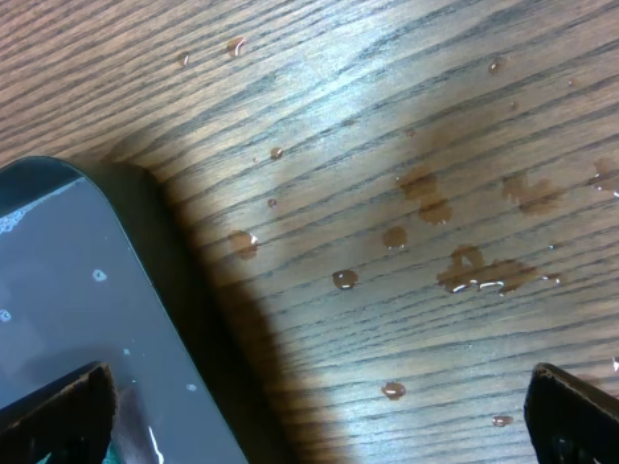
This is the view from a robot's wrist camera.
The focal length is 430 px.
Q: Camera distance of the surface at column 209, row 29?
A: 15.7 cm
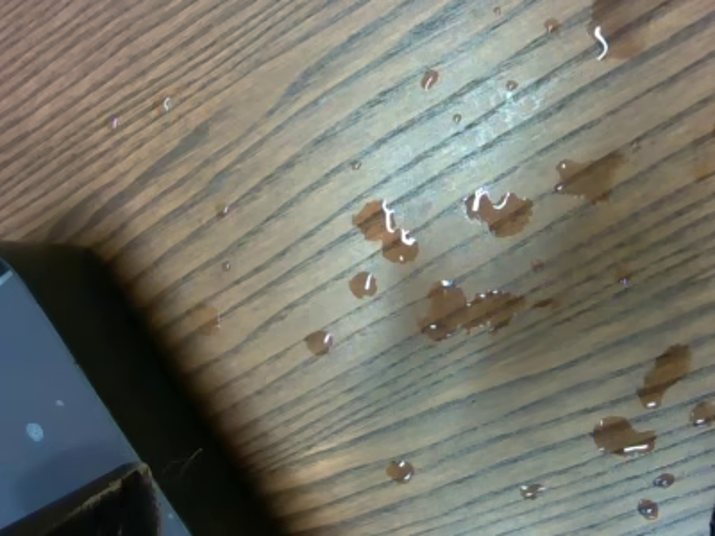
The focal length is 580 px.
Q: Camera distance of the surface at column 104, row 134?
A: 21.6 cm
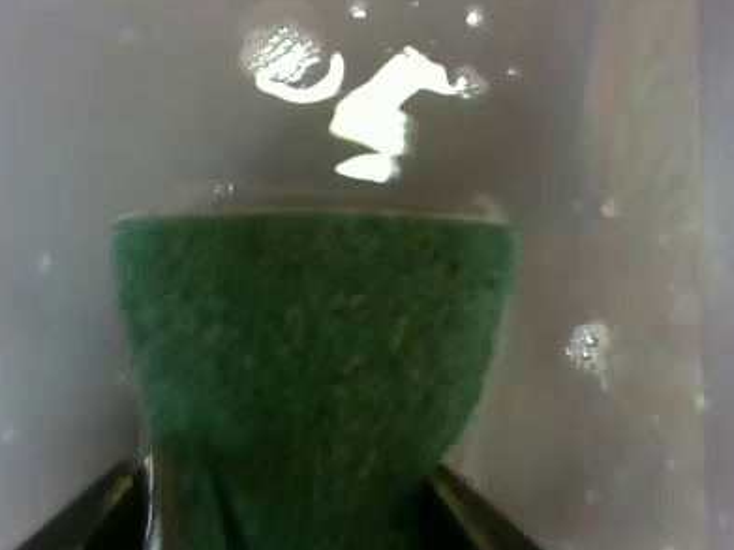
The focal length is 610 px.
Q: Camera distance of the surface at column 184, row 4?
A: 9.7 cm
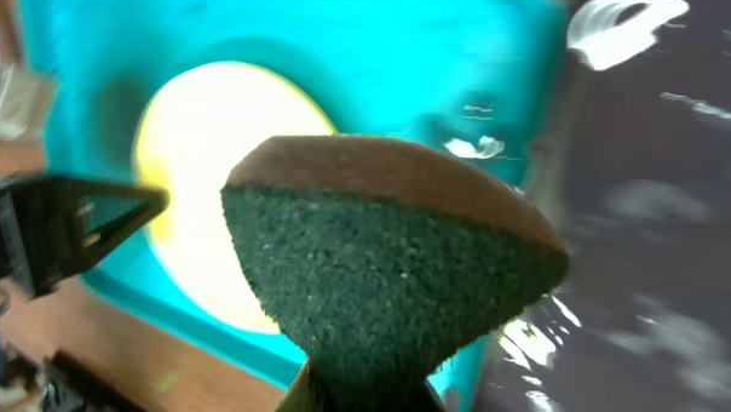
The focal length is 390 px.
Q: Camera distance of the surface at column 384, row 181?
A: 7.0 cm
